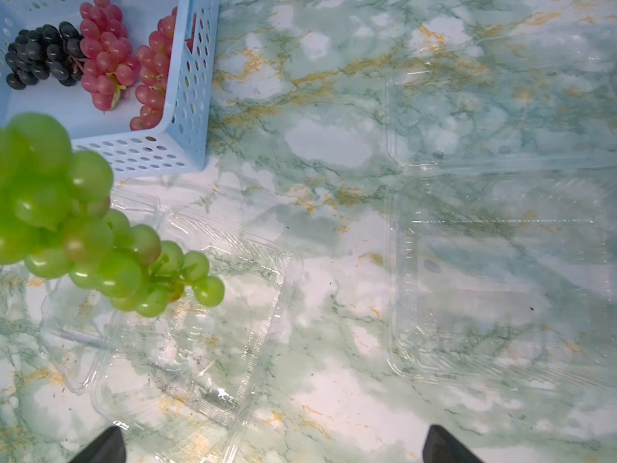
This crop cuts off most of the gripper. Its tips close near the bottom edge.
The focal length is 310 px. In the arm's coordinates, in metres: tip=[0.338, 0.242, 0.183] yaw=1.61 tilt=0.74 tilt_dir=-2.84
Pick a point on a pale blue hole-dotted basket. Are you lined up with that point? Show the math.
Pale blue hole-dotted basket: pixel (143, 147)
Going straight down, the gripper lands at: (314, 385)
Gap right in the image ≈ -0.139 m
Gap up in the image ≈ 0.190 m
Image right, in the arm's axes = (cos(yaw), sin(yaw)) = (cos(1.61), sin(1.61)) = (-0.039, 0.999)
Image up, in the arm's axes = (-sin(yaw), cos(yaw)) = (-0.999, -0.039)
Move = gap right × image right + gap up × image up = -0.139 × (-0.039, 0.999) + 0.190 × (-0.999, -0.039) = (-0.184, -0.146) m
New position = tip + move = (0.338, 0.242) + (-0.184, -0.146) = (0.154, 0.096) m
Length of the move = √((-0.184)² + (-0.146)²) = 0.235 m
Lined up (within 0.02 m)? 0.235 ≥ 0.02, so no
